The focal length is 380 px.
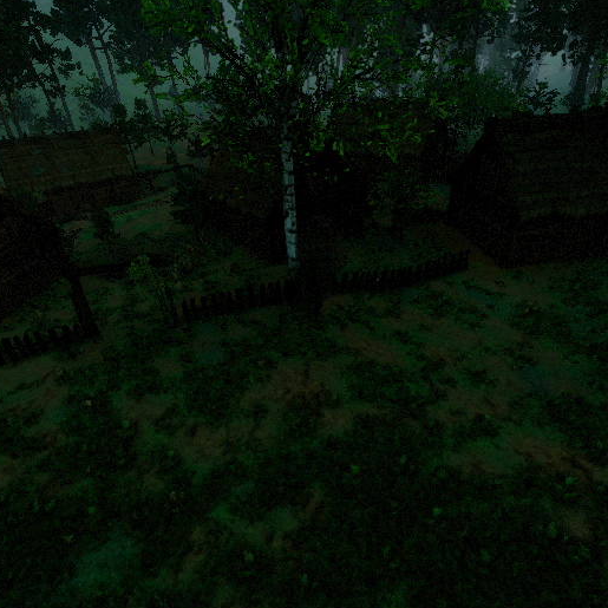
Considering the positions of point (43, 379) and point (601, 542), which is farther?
point (43, 379)

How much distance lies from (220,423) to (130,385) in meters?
4.47

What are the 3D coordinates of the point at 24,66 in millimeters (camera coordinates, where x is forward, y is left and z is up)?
(54096, 41543, 35169)

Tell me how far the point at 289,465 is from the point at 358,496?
6.93 ft

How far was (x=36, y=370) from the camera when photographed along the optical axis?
15.8 metres

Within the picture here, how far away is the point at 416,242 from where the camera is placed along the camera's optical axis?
92.1 ft

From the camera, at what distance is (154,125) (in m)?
56.7

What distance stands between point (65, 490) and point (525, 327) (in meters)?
19.4

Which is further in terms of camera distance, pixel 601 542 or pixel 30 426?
pixel 30 426

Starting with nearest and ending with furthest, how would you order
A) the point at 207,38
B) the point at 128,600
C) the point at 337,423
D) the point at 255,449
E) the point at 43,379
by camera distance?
the point at 128,600, the point at 255,449, the point at 337,423, the point at 207,38, the point at 43,379

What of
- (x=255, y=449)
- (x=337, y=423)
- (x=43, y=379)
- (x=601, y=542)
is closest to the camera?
(x=601, y=542)

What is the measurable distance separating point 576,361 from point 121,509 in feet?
56.3

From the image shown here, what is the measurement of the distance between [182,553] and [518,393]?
12603 millimetres

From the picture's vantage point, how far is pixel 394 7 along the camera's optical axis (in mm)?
72786

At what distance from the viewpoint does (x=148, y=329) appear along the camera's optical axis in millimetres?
17893

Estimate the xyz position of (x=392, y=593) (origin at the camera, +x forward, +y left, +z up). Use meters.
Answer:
(8.06, -1.85, -6.10)

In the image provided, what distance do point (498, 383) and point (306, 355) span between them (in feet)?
25.1

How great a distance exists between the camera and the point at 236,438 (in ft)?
39.3

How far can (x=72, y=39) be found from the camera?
65052 millimetres

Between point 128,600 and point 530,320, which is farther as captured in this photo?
point 530,320

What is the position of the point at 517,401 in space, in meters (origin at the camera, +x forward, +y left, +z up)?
(14.05, -7.69, -3.54)

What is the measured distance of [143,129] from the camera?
6011cm

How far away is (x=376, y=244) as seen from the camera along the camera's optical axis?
2797cm
